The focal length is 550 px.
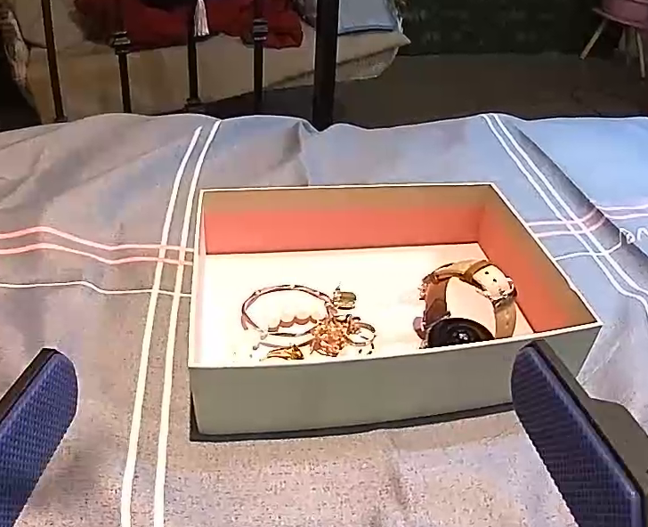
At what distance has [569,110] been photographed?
6.641 ft

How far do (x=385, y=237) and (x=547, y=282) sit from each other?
120mm

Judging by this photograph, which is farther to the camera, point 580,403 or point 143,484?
point 143,484

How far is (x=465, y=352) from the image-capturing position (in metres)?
0.238

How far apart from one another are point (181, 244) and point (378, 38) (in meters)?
1.250

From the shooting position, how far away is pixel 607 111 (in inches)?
80.02

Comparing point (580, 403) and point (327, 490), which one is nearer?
point (580, 403)

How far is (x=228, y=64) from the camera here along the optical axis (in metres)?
1.298

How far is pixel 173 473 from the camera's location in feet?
0.727

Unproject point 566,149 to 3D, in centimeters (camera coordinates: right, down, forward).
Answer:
(24.7, -10.9, 50.7)

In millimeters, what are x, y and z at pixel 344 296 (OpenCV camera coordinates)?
(13, 20, 334)

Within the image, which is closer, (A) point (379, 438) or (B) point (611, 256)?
(A) point (379, 438)

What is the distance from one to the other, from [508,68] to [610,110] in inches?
22.92

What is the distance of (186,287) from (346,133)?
0.253 meters

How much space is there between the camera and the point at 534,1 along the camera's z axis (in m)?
2.493

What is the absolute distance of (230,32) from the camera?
1320mm

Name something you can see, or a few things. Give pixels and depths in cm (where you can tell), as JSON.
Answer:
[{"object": "watch", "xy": [466, 306], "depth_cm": 33.8}, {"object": "box", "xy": [391, 377], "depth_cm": 23.9}, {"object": "bangle", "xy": [288, 311]}]

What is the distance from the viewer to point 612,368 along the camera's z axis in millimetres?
278
